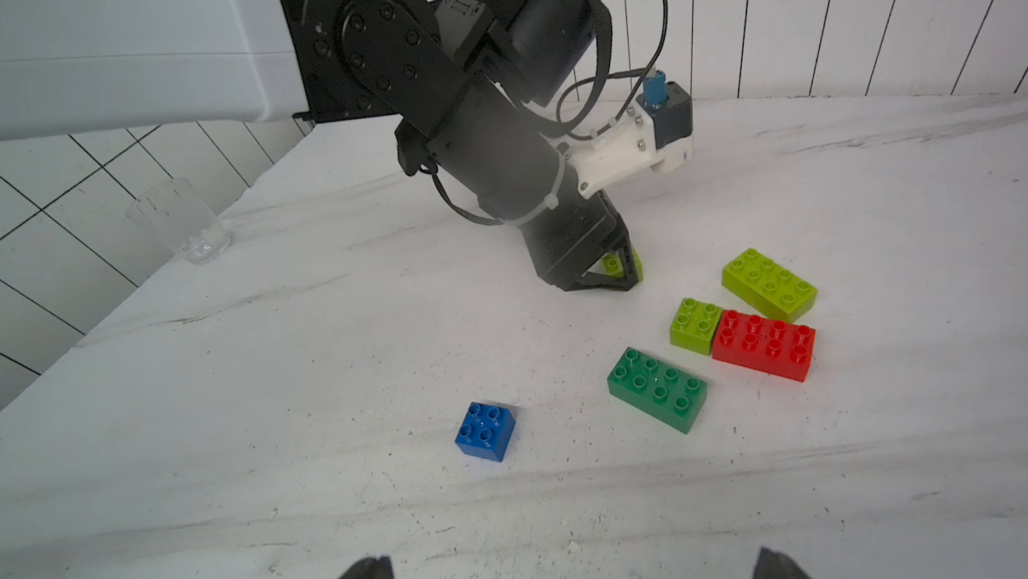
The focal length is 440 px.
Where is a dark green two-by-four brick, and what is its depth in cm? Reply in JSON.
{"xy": [659, 388], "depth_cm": 30.9}
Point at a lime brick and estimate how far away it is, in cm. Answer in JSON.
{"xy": [760, 281], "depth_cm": 35.2}
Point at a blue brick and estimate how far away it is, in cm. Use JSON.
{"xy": [487, 427], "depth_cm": 32.1}
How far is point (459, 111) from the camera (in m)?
0.248
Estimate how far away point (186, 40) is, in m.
0.179
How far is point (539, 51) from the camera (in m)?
0.255
